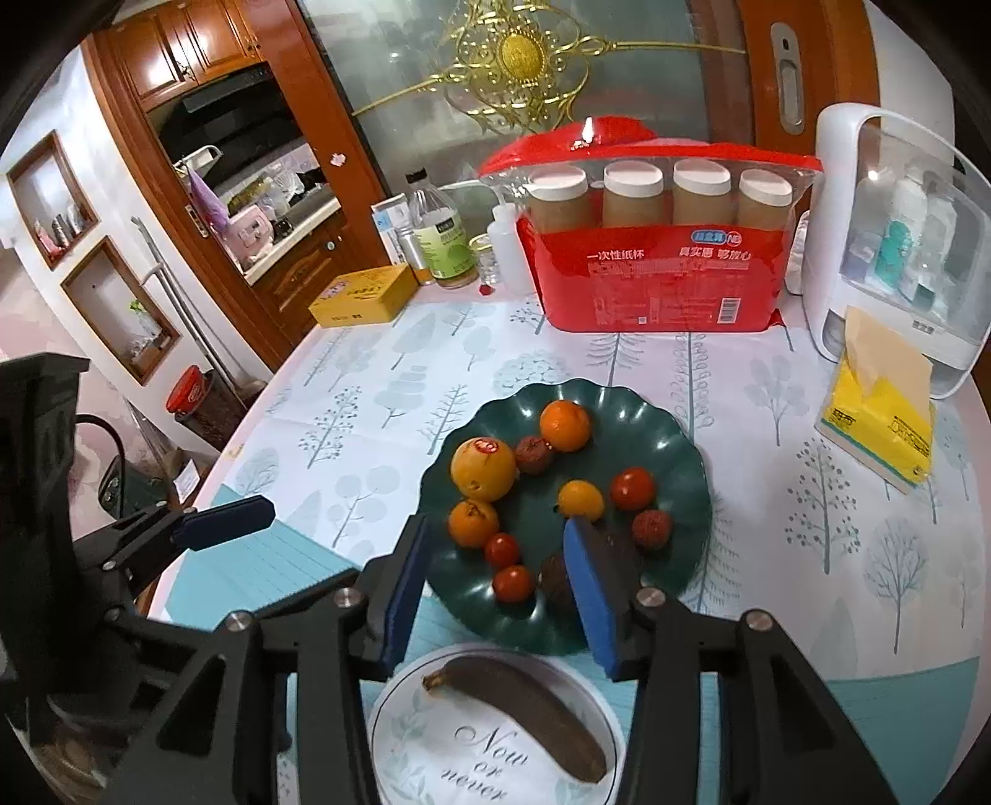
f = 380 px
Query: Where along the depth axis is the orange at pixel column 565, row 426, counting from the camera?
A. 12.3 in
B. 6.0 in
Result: A
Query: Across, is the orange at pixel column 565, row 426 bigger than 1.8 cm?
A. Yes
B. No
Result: A
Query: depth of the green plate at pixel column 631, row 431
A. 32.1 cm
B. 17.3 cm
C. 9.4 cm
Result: A
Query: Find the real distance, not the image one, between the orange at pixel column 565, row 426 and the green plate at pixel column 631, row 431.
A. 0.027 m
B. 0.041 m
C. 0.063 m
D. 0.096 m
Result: C
